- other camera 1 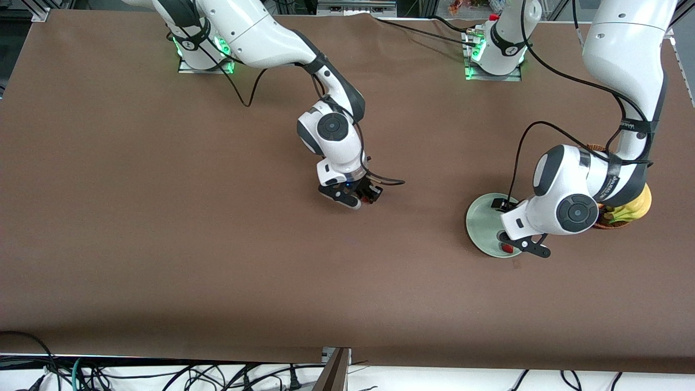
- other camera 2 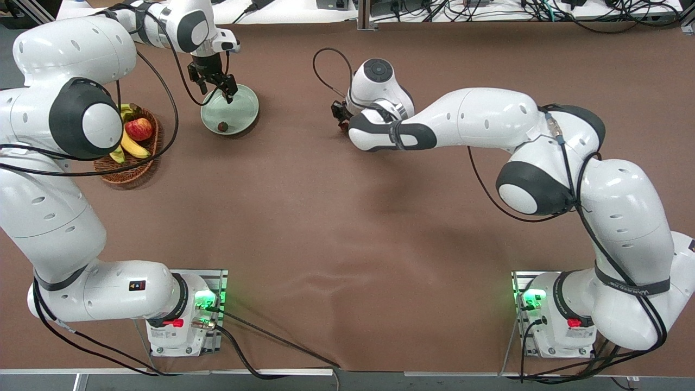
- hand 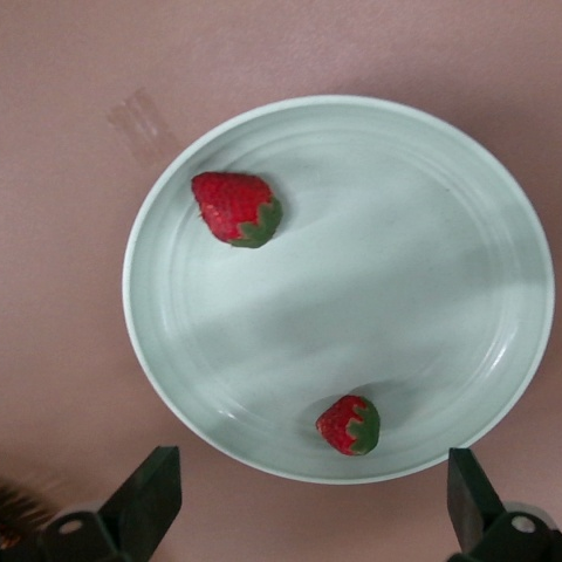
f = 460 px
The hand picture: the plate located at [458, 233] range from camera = 0.216 m
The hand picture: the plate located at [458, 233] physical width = 0.194 m
